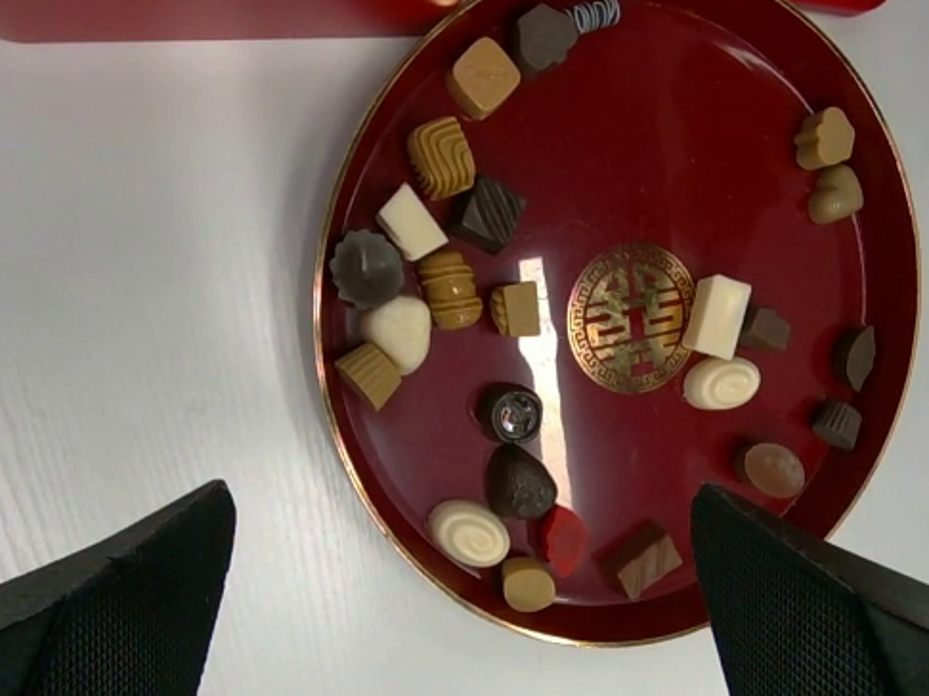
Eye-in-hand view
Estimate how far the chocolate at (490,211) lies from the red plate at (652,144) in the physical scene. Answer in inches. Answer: Around 3.6 inches.
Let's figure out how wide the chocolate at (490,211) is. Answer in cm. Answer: Something like 2.5 centimeters.
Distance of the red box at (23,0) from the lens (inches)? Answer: Roughly 8.9 inches.
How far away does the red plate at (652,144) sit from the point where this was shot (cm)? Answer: The red plate at (652,144) sits about 34.3 centimeters away.
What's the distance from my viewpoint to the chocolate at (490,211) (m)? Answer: I'd estimate 0.307 meters.
